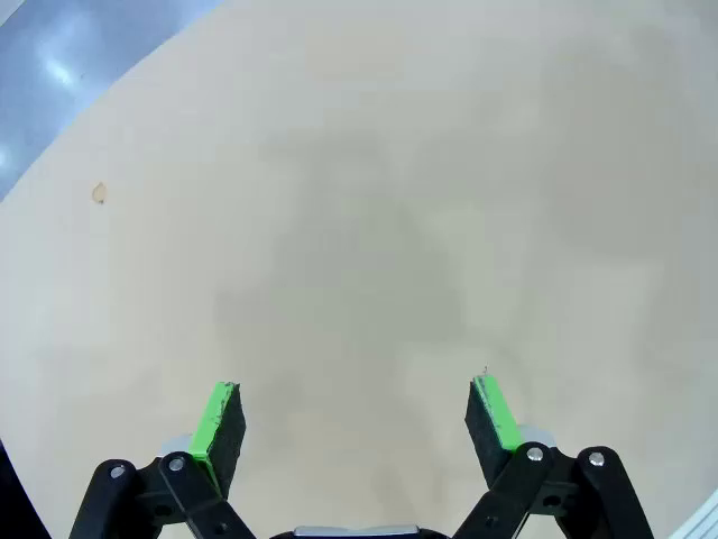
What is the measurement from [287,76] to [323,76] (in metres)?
0.028

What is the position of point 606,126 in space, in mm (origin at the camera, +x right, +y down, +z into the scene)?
(188, -113, 254)

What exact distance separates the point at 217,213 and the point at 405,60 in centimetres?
18.0

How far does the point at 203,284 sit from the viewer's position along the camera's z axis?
0.269 metres

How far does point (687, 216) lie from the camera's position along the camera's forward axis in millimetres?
239

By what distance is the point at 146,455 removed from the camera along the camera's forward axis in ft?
0.848

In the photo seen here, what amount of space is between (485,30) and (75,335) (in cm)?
41.3

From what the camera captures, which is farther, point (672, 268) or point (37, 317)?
point (37, 317)

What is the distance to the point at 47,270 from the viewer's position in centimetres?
28.8

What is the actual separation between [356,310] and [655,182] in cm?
24.5

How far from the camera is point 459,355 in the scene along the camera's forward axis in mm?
246

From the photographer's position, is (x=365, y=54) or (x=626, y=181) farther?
(x=365, y=54)

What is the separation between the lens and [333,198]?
267 millimetres

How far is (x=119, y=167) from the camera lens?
11.44 inches

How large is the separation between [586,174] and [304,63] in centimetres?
22.5

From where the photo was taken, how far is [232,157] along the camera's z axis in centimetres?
27.9

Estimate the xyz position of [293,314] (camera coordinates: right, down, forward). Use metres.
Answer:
(-0.041, 0.025, 0.260)

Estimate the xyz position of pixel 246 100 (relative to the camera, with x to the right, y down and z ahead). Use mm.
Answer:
(-85, -134, 284)

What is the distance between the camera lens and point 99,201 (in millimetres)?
289

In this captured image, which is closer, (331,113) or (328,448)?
(328,448)

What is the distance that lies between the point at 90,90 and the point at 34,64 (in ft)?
1.897
